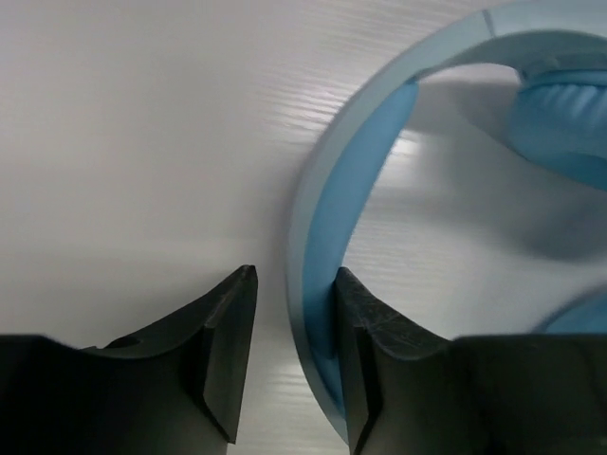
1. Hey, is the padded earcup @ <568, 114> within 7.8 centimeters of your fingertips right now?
Nope.
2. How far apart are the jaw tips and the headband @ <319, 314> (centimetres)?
3.0 centimeters.
